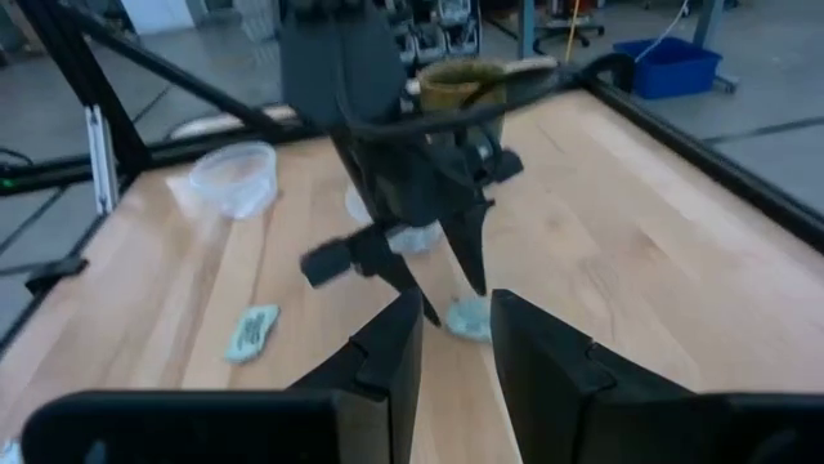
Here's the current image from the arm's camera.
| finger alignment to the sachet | 3.4cm to the right; 12.7cm down. |
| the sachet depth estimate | 34.0cm. |
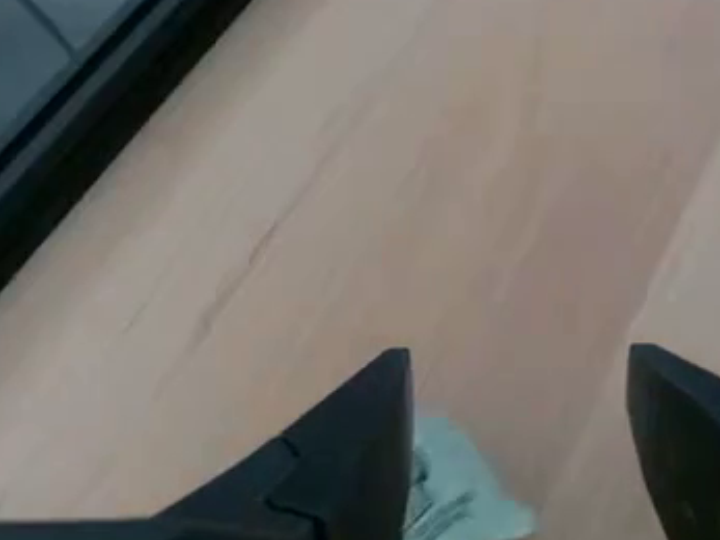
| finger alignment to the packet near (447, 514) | 1.1cm to the left; 3.9cm down. |
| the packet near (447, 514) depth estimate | 13.3cm. |
